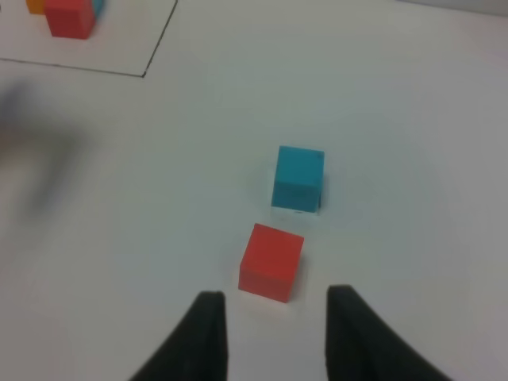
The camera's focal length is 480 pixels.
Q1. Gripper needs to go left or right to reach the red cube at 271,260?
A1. right

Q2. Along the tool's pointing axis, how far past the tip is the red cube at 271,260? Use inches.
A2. 8.5 inches

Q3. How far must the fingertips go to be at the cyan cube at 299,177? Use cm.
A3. 29.5 centimeters

